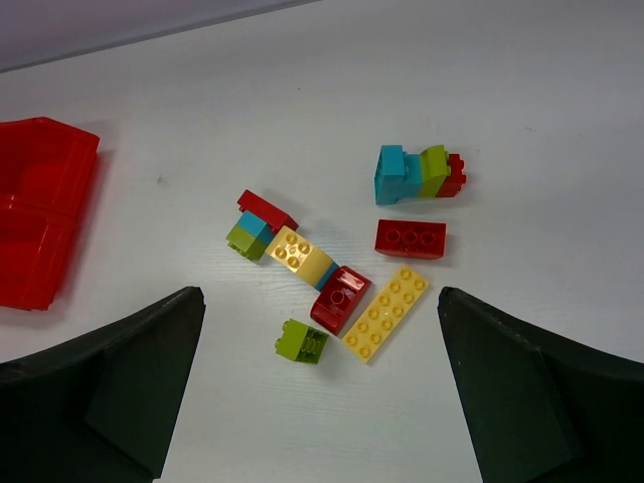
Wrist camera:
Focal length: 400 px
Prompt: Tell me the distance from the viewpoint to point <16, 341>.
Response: Close to 49.7 centimeters.

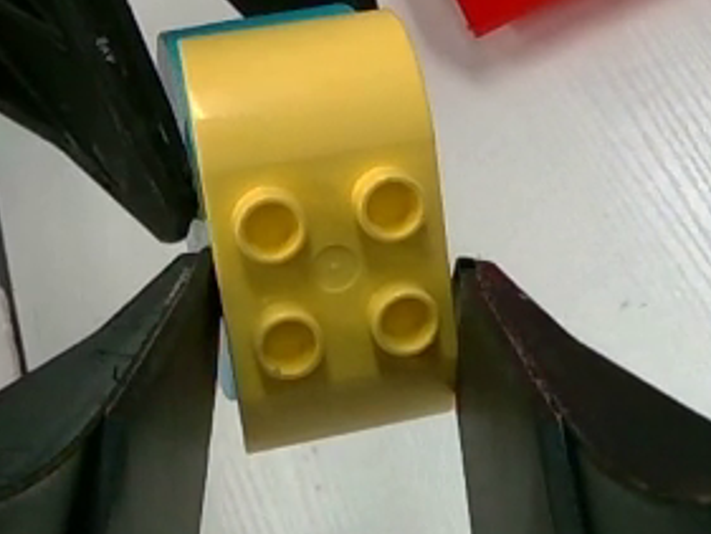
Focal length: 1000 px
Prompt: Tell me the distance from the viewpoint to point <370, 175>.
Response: Close to 13.1 centimeters.

